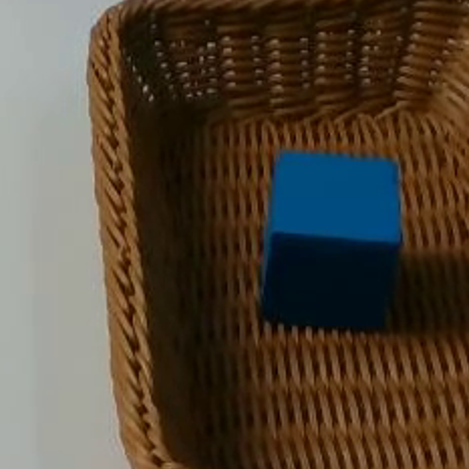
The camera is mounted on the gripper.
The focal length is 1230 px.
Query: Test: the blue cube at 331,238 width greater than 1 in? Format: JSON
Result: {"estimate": true}
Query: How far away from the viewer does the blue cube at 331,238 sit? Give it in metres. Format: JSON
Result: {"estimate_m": 0.477}
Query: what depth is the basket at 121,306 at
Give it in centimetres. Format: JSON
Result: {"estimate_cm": 45.4}
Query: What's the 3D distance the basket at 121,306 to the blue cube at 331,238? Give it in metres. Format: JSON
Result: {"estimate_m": 0.089}
